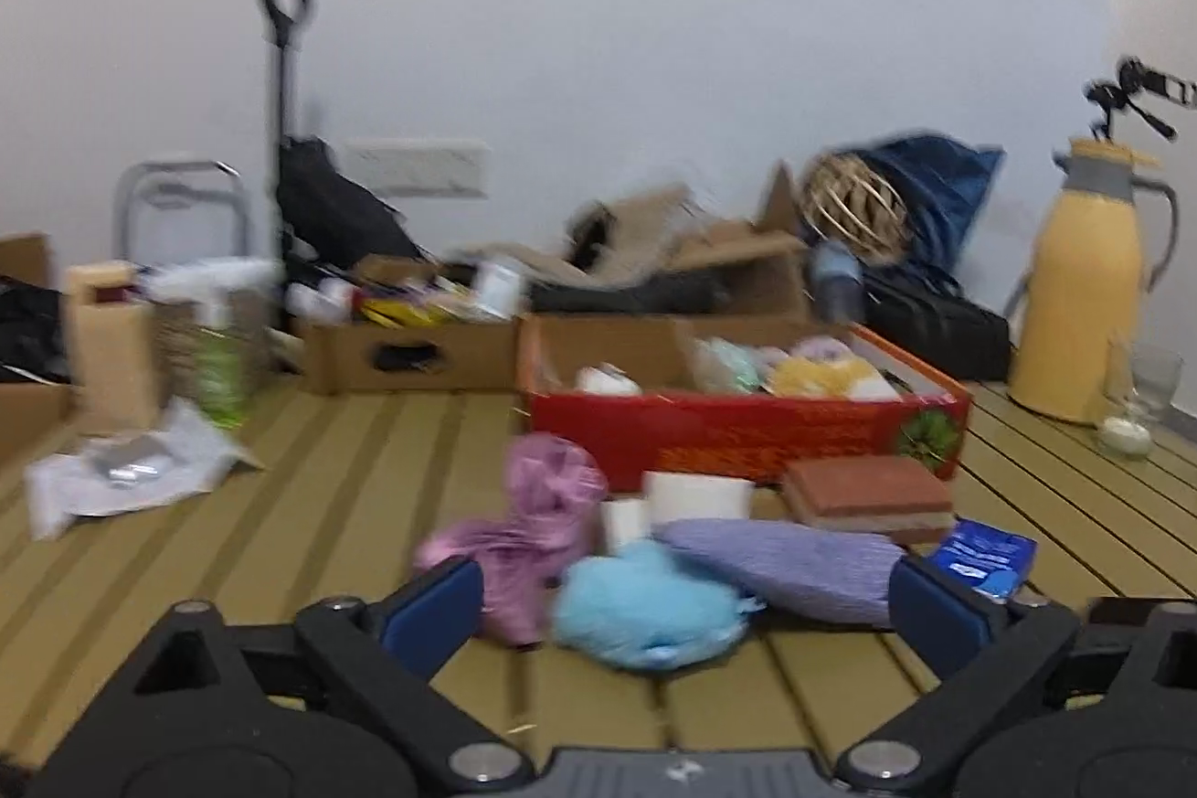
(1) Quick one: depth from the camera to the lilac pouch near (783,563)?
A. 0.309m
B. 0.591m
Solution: A.
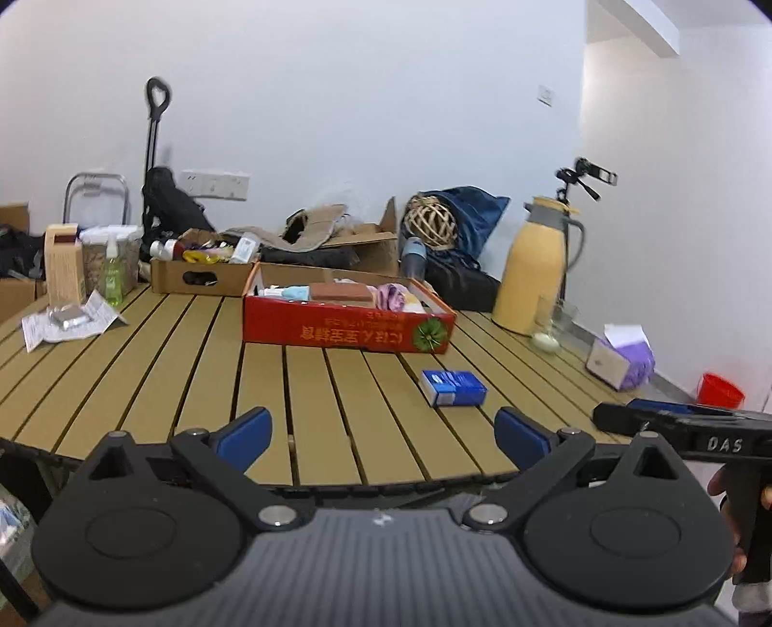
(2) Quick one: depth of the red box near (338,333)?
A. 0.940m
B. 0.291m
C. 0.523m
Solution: C.
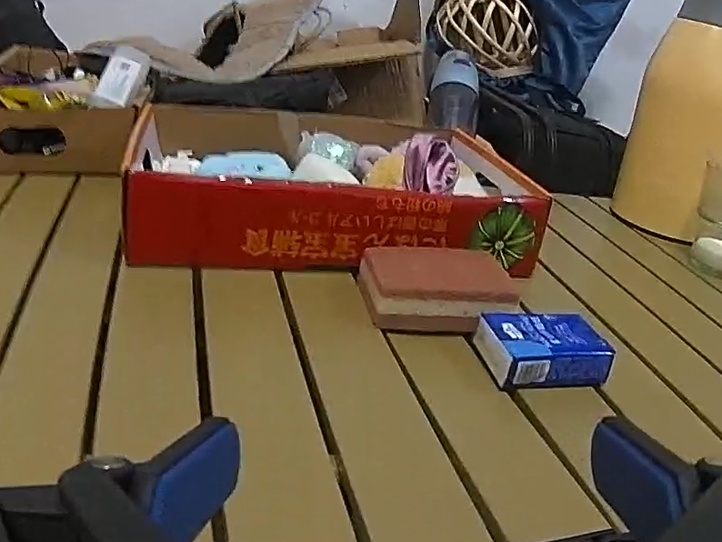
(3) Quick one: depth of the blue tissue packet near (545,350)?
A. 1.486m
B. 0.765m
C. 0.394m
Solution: C.
